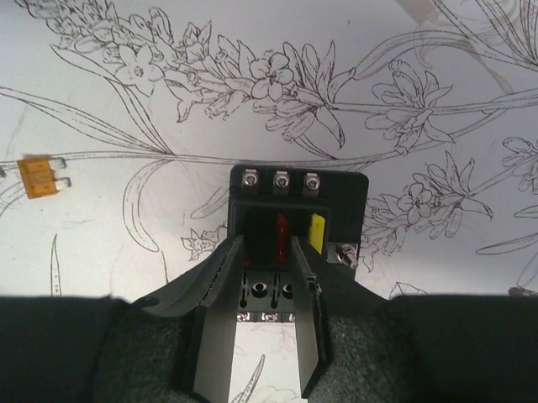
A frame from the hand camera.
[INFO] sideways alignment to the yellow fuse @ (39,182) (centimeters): left: 10.5
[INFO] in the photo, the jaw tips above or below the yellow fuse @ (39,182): below
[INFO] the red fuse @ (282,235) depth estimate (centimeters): 15.0
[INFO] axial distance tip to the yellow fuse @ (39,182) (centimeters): 2.6
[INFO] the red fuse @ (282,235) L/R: right
